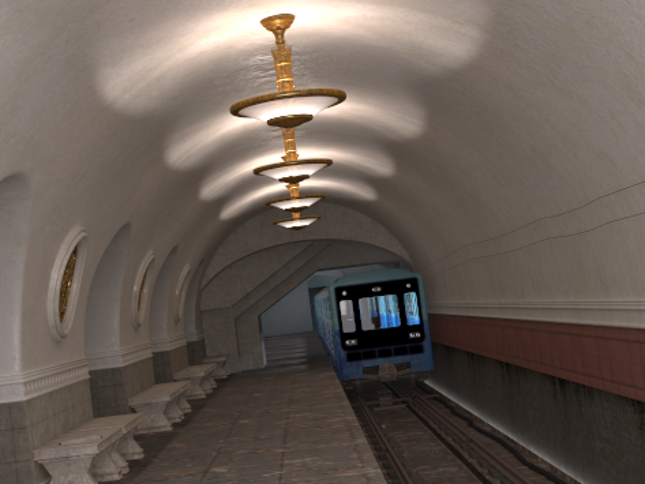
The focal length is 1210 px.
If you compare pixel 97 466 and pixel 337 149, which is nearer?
pixel 97 466

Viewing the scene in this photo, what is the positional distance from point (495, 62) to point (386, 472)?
8.69 metres

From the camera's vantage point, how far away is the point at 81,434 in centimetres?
1210

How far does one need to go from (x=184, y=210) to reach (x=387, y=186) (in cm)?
429

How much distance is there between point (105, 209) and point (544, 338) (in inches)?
228

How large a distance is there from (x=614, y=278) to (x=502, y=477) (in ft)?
17.0

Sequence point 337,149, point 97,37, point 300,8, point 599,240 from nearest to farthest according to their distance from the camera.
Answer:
point 97,37 < point 300,8 < point 599,240 < point 337,149

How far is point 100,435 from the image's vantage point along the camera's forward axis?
1140cm

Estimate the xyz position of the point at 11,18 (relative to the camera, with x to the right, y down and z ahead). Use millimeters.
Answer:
(-1859, -1340, 7113)

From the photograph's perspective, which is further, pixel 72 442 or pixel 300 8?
pixel 72 442

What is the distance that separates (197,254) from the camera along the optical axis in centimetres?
2549

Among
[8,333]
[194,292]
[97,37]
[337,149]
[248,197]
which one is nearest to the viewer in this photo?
[97,37]

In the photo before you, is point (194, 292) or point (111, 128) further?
point (194, 292)

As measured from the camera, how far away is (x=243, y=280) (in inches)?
1196

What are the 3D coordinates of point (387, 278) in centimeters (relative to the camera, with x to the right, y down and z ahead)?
(148, 84, 2785)

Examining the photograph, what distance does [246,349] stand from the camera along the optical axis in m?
31.8

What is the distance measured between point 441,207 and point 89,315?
6.28 m

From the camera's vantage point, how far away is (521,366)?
57.1ft

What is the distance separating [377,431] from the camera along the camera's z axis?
2190cm

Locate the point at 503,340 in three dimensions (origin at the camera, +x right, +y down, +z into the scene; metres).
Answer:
(2.74, 1.49, 18.68)

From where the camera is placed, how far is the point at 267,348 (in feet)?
154

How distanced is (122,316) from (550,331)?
5.99 m

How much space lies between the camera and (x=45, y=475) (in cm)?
1134
